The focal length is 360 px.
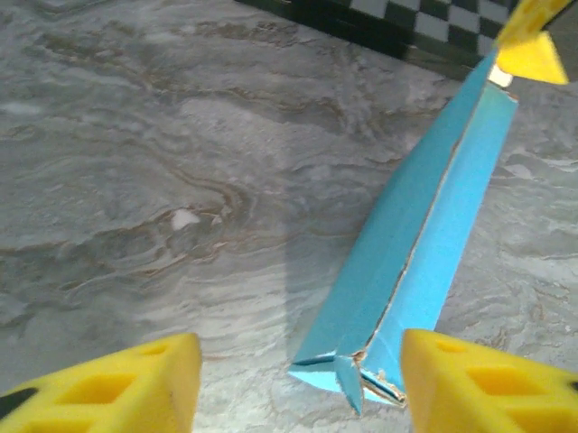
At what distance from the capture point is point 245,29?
41.1cm

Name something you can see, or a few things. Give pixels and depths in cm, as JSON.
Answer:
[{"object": "paper box", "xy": [424, 234], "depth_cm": 17.0}, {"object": "checkerboard", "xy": [406, 23], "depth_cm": 41.0}]

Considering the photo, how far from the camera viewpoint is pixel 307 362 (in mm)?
217

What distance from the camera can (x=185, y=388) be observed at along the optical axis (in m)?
0.083

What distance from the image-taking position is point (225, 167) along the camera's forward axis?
0.325 m

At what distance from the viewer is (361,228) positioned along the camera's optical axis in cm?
32.4

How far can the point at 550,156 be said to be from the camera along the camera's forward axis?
0.416m

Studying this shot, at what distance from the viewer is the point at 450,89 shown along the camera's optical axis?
0.435 meters

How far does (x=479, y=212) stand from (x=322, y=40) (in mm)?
270

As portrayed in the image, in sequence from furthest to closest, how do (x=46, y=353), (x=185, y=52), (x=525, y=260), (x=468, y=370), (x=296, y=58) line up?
(x=296, y=58) > (x=185, y=52) > (x=525, y=260) > (x=46, y=353) > (x=468, y=370)

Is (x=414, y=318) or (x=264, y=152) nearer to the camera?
(x=414, y=318)

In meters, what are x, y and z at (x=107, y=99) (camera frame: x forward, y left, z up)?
(0.332, 0.175, 0.111)

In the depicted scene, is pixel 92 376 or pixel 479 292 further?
pixel 479 292

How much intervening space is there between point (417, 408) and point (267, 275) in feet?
0.693

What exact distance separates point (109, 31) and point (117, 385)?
40.9 centimetres

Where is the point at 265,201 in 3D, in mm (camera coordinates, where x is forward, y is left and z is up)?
(317, 25, 14)

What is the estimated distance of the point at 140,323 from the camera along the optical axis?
254mm

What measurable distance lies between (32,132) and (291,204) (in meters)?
0.233
